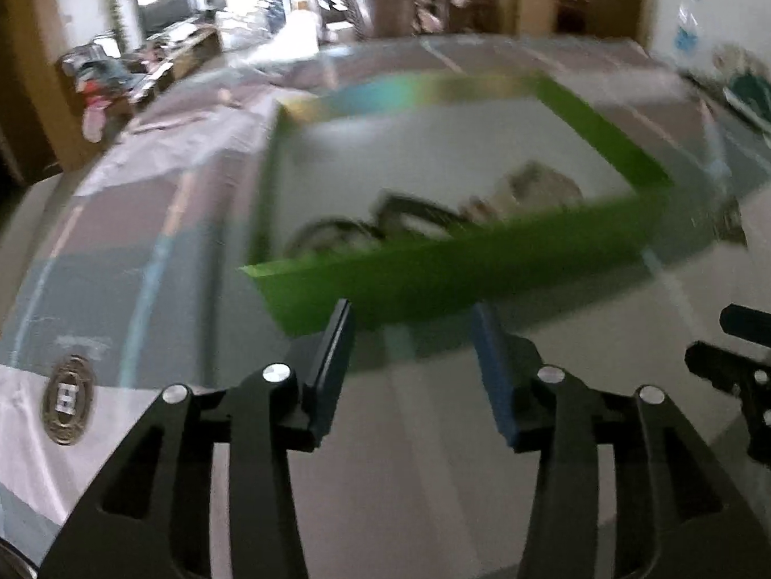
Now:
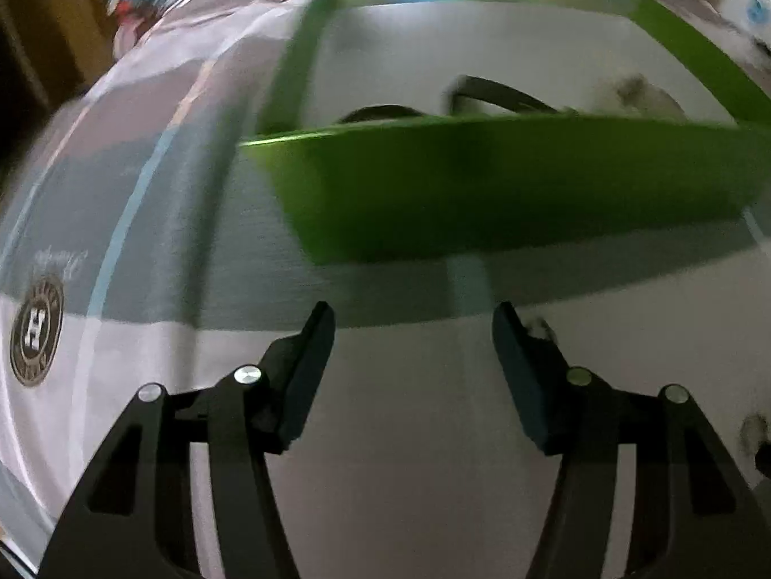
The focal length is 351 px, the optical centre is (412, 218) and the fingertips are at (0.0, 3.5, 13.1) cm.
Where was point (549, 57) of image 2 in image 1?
[466, 152]
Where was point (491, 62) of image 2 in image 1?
[417, 164]
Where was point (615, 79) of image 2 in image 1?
[514, 170]
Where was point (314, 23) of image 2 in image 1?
[275, 142]
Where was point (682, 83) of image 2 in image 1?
[582, 157]
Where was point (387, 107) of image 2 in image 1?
[335, 219]
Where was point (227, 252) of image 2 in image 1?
[230, 339]
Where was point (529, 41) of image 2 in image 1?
[450, 140]
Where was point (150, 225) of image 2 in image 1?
[163, 319]
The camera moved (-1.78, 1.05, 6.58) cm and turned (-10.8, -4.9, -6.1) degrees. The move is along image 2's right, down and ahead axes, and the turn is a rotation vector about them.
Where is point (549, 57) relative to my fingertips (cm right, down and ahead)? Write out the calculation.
Same point in image 1: (466, 152)
Lens distortion: too large to triangulate
Depth by eye: about 23.2 cm
Right of the camera: about 10.4 cm
Down from the camera: about -12.3 cm
From the fingertips = (right, down, depth) - fingertips = (10.4, -12.3, 23.2) - (0.0, 3.5, 13.1) = (10.4, -15.8, 10.1) cm
Between the fingers? no
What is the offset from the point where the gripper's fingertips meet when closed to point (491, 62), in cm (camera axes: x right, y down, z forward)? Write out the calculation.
Same point in image 1: (417, 164)
Lens distortion: too large to triangulate
Depth by eye: about 23.2 cm
Right of the camera: about 5.7 cm
Down from the camera: about -11.3 cm
From the fingertips = (right, down, depth) - fingertips = (5.7, -11.3, 23.2) - (0.0, 3.5, 13.1) = (5.7, -14.8, 10.1) cm
Between the fingers? no
